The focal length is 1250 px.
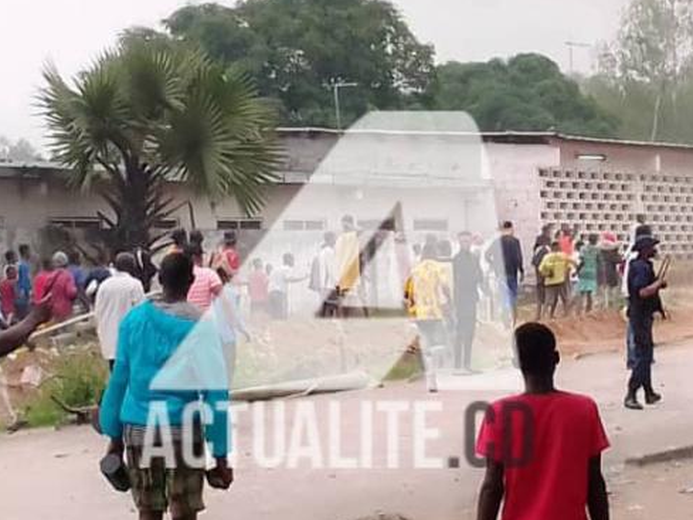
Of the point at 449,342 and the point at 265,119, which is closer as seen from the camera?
the point at 449,342

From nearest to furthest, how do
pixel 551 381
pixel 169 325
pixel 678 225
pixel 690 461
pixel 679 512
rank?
pixel 551 381, pixel 169 325, pixel 679 512, pixel 690 461, pixel 678 225

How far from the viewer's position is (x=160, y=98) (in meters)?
16.5

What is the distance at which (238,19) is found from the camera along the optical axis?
34464mm

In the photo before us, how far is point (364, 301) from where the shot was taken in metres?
18.0

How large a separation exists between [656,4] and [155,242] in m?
21.9

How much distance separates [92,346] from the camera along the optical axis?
46.4ft

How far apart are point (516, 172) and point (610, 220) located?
2777mm

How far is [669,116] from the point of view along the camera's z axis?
3695cm

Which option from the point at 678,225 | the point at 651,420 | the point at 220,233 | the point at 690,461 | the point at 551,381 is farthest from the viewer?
the point at 678,225

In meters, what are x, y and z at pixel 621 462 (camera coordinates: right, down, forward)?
(1.91, 1.41, 8.58)

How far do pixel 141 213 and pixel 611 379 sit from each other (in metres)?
7.52

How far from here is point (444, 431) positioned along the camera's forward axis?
10.3m

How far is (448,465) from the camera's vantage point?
898 centimetres

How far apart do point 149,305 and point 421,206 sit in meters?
16.6

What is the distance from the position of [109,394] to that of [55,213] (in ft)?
50.7

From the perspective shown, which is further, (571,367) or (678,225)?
(678,225)

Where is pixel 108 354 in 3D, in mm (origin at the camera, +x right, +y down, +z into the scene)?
(-1904, 762, 10105)

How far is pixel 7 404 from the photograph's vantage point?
1131 centimetres

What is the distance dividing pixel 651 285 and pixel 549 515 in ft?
22.8

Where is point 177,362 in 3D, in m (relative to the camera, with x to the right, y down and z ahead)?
(-0.67, 0.41, 5.03)

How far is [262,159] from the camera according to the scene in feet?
55.5

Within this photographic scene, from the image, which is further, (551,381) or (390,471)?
(390,471)
